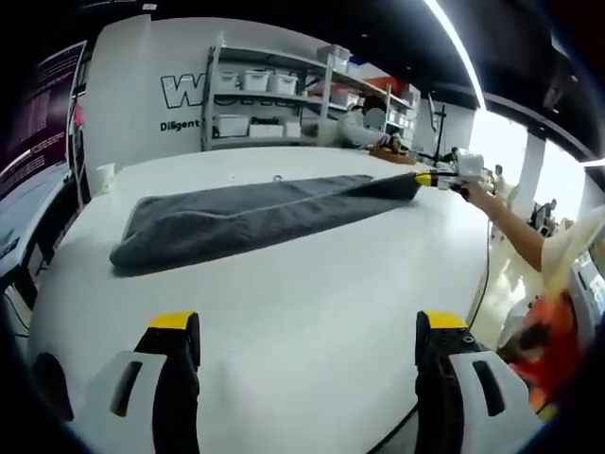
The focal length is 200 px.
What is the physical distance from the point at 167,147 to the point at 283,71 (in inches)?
77.05

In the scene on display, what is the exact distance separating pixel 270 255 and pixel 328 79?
2760 mm

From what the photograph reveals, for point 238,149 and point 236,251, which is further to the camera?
point 238,149

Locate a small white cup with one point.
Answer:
[102,177]

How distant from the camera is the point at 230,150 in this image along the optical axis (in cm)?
96.7

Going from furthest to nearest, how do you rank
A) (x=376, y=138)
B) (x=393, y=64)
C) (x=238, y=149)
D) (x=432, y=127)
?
(x=393, y=64), (x=432, y=127), (x=376, y=138), (x=238, y=149)

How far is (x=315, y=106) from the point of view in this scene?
2.892 metres

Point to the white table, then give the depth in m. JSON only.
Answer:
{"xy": [284, 322], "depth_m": 0.170}

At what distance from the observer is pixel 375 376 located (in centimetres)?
12.3

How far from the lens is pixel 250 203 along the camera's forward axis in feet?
1.202

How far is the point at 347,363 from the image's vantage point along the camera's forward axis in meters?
0.136

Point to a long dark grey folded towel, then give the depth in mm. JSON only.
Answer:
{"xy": [246, 217], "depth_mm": 308}

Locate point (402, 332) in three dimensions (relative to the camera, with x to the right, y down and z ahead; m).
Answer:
(0.096, 0.106, 0.163)

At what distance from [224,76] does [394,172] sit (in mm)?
2061

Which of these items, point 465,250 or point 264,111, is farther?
point 264,111

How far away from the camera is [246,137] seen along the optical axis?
213.7cm

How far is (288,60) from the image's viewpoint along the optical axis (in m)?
1.894

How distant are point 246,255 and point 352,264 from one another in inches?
5.44

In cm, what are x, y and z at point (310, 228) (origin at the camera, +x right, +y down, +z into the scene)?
(0.7, 0.3, 31.3)

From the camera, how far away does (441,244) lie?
0.325 metres
